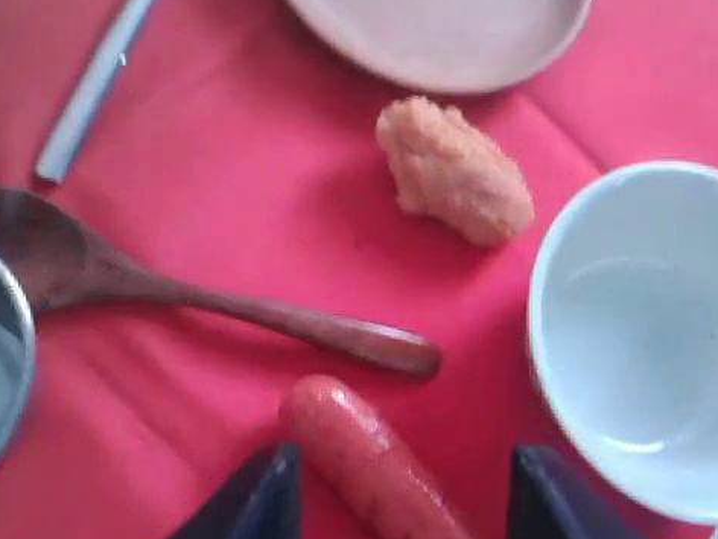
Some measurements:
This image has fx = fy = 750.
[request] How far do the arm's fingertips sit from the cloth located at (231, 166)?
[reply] Looks like 194 millimeters.
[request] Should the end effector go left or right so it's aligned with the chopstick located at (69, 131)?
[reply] For the chopstick located at (69, 131), it's left.
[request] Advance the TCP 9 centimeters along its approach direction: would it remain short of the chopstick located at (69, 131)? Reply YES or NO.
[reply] YES
